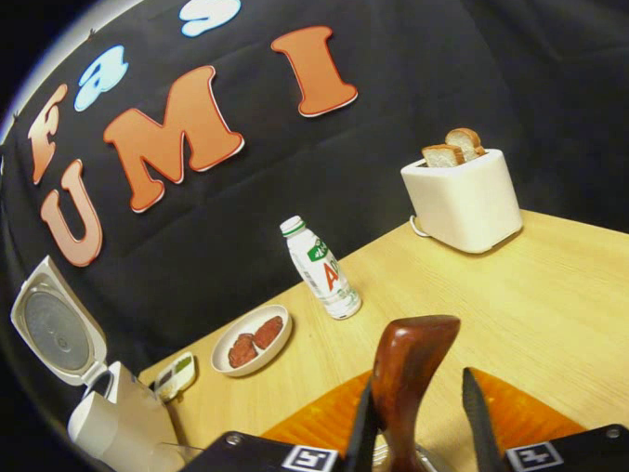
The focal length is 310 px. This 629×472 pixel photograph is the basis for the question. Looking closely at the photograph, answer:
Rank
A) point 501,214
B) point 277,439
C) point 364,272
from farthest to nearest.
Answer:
point 364,272
point 501,214
point 277,439

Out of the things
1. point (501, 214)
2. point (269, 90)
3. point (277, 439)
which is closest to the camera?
point (277, 439)

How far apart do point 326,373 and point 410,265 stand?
0.814ft

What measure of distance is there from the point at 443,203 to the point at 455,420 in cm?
31.6

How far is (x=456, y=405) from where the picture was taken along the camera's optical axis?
199mm

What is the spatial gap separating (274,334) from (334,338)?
0.142 metres

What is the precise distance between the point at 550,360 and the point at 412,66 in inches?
31.28

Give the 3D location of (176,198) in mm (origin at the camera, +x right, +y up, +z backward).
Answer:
(-357, 103, -682)

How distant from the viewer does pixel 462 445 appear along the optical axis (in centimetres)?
15.9

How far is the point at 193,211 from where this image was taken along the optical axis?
693mm

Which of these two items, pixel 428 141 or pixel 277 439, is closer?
pixel 277 439

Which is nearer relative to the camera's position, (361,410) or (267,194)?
(361,410)

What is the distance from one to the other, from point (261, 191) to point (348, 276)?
1.011 ft

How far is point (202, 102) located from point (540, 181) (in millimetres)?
982

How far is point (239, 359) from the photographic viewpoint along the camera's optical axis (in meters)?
0.497

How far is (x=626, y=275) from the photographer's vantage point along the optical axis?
171 mm

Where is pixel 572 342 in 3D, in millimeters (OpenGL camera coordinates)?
(220, -113, -169)

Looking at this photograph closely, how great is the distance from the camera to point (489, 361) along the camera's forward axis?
0.219 metres

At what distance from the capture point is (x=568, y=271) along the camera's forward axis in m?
0.239

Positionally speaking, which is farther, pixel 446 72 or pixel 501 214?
pixel 446 72

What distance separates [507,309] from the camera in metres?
0.259

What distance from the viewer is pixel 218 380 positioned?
1.622 feet

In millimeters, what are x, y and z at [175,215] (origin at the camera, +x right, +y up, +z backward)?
(-366, 59, -694)
